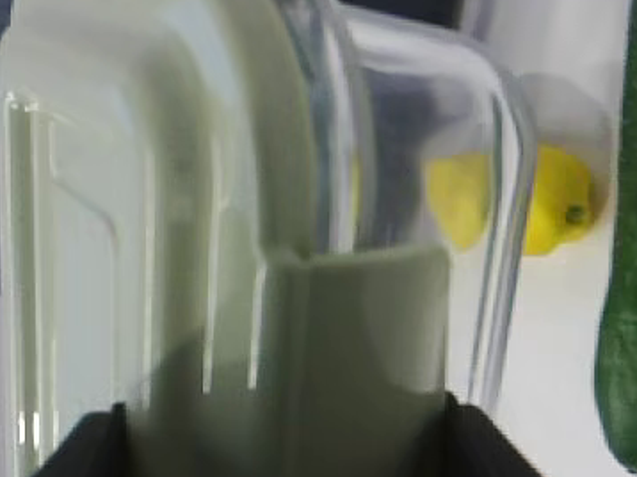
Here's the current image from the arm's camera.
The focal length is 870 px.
1. If I drew a straight line from point (22, 242) to point (216, 269), how long would it be?
[A] 12.4 centimeters [B] 5.8 centimeters
[B] 5.8 centimeters
2. the depth at point (287, 162)?
[A] 18.8 centimeters [B] 6.8 centimeters [C] 13.4 centimeters [D] 9.5 centimeters
[D] 9.5 centimeters
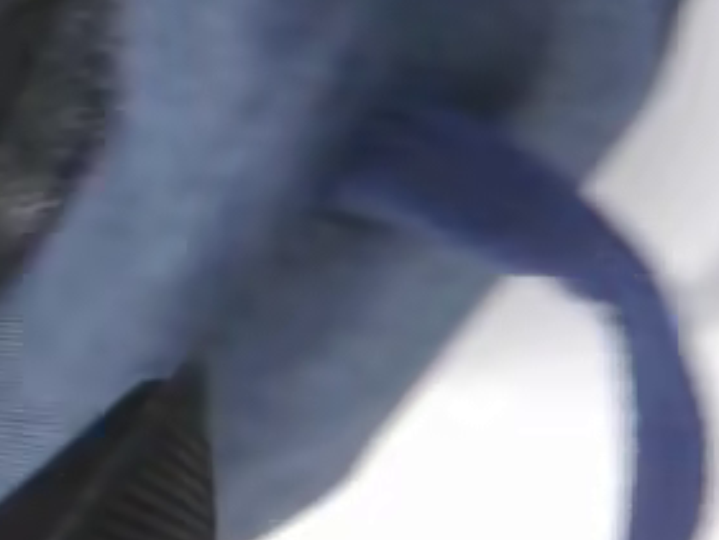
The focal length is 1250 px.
3. If I drew a straight line from point (185, 536) to point (600, 441), how long would it be?
[A] 23.4 centimeters [B] 37.3 centimeters
[A] 23.4 centimeters
4. the depth at point (382, 500)?
[A] 19.3 centimeters [B] 39.9 centimeters [C] 170.8 centimeters [D] 82.5 centimeters
[B] 39.9 centimeters
